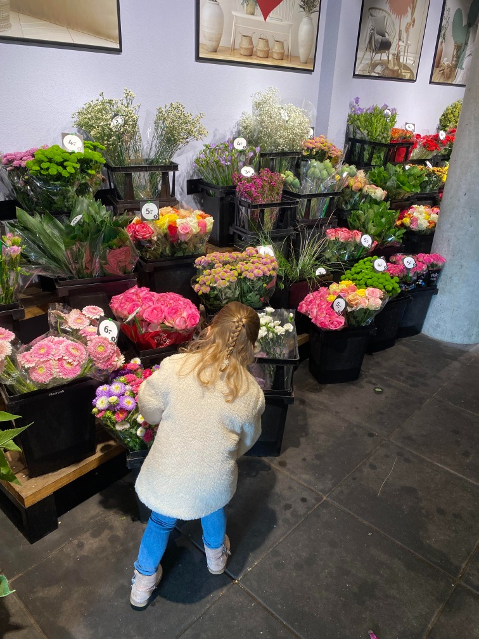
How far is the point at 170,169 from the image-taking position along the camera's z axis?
9.59ft

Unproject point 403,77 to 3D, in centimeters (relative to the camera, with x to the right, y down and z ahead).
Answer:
(179, -264, 493)

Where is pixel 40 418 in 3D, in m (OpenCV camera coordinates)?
(-0.76, 0.38, 1.73)

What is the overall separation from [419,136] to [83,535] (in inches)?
186

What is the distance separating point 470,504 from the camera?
2.09 m

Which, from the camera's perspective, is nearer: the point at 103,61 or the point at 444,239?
the point at 103,61

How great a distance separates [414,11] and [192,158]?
3130 millimetres

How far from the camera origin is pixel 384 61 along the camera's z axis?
4574mm

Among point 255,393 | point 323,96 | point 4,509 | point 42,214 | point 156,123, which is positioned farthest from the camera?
point 323,96

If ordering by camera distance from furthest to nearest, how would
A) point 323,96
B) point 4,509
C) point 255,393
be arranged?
point 323,96 → point 4,509 → point 255,393

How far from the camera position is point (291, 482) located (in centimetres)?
216

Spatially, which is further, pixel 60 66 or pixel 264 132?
pixel 264 132

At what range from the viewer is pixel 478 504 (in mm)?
2096

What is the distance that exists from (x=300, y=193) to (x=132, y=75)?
1385mm

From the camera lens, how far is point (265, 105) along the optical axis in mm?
3521

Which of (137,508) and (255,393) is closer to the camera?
(255,393)

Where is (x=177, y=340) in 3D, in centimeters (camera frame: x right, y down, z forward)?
(-30, 10, 214)

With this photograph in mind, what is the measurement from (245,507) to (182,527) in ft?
0.94

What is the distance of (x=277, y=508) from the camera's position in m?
2.01

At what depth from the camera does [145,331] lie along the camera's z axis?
209 cm

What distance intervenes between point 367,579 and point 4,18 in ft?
10.4

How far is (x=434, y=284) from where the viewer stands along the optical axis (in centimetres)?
355

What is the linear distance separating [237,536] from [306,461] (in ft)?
1.84
